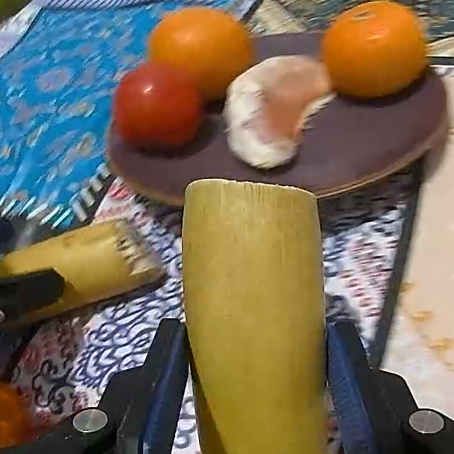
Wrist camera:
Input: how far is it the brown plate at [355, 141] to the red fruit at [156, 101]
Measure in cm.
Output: ~10.5 centimeters.
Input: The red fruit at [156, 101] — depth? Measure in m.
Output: ~0.229 meters.
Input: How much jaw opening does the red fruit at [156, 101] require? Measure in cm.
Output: ~4.9 centimeters.
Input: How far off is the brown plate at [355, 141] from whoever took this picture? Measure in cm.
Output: ~23.2 centimeters.
